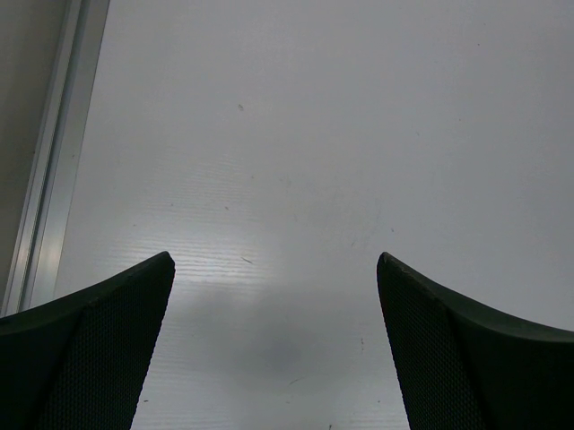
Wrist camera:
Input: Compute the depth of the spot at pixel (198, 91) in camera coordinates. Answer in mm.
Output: 380 mm
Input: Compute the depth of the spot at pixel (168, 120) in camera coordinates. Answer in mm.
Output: 368 mm
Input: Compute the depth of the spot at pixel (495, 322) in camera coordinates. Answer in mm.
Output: 75 mm
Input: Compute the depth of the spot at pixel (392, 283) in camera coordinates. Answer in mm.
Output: 125 mm
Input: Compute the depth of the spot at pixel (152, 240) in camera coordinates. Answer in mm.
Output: 343 mm
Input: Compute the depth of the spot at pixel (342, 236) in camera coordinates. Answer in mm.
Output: 380 mm
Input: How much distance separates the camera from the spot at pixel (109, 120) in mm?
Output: 357 mm
